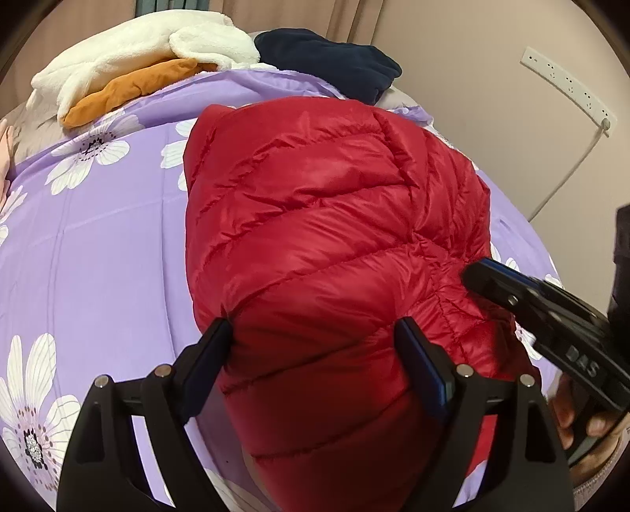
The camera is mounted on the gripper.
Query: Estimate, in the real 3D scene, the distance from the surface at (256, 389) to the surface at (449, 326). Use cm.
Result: 10.4
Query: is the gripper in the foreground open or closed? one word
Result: Open
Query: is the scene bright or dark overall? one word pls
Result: Bright
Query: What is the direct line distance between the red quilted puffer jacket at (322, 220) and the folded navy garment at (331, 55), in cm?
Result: 49.7
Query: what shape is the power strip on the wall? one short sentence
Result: It's a long, narrow rectangular bar.
